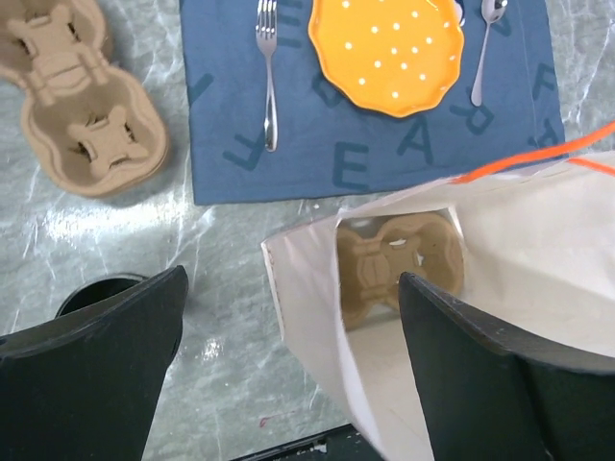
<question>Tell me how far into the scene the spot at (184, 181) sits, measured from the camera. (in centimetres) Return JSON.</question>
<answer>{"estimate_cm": 39.8}</answer>
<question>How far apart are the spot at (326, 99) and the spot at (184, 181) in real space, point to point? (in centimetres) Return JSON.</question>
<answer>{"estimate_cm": 18.6}</answer>
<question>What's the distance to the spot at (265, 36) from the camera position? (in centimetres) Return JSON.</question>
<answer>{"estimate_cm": 42.0}</answer>
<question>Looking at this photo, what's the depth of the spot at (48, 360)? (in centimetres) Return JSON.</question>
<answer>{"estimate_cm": 7.0}</answer>
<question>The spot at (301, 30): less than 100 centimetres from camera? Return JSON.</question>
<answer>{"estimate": true}</answer>
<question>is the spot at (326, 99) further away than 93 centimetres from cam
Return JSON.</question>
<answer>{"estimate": false}</answer>
